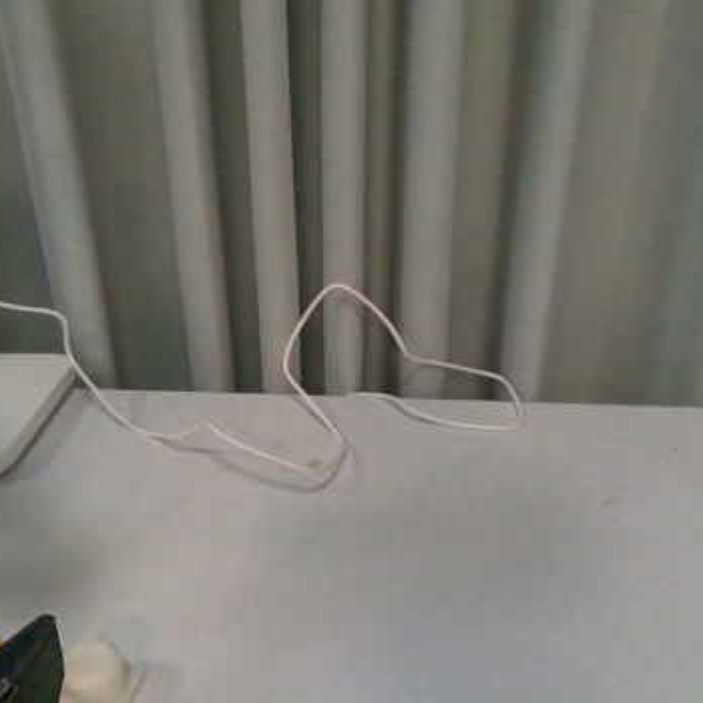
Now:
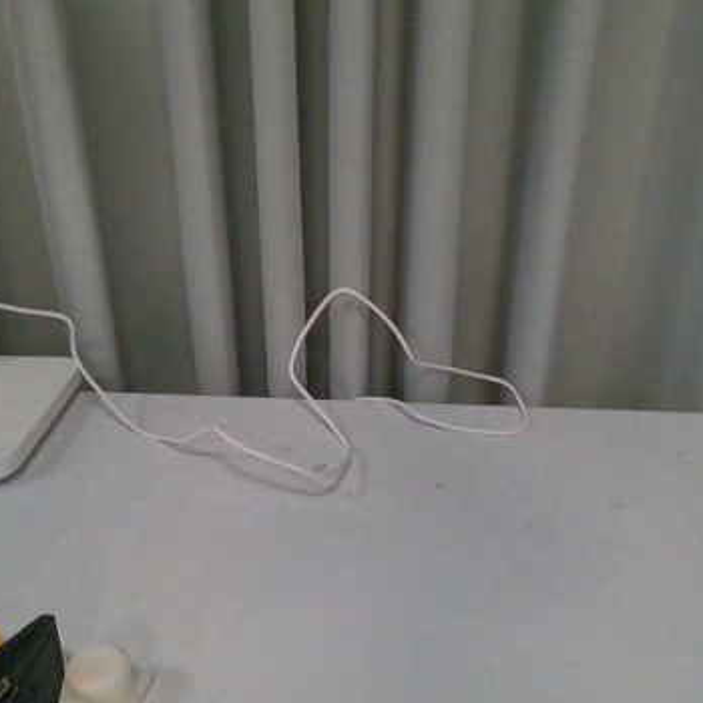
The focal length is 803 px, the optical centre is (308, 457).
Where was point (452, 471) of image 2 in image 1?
[447, 466]
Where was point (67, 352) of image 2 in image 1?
[60, 349]
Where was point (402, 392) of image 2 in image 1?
[397, 388]
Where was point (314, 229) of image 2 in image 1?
[307, 225]
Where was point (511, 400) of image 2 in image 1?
[505, 396]
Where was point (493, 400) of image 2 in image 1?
[487, 396]
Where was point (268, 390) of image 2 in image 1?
[262, 386]
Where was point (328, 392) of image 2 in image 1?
[322, 388]
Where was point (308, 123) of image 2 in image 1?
[301, 118]
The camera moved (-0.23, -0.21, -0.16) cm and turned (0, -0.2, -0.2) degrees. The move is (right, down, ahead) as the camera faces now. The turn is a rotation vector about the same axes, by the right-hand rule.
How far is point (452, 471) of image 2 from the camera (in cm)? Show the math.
In image 1: (447, 466)
Lens distortion: small
With the camera's turn undone = (447, 466) rotated by (0, 0.2, 0.2) degrees = (450, 466)
Disparity in y = 466 - 471 = -5 px, too small to triangulate
Estimated depth ≈ 49.8 cm
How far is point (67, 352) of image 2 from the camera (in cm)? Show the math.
In image 1: (60, 349)
Lens distortion: small
With the camera's turn undone = (60, 349) rotated by (0, 0.2, 0.2) degrees = (63, 348)
Disparity in x = 63 - 67 = -4 px, too small to triangulate
Estimated depth ≈ 63.1 cm
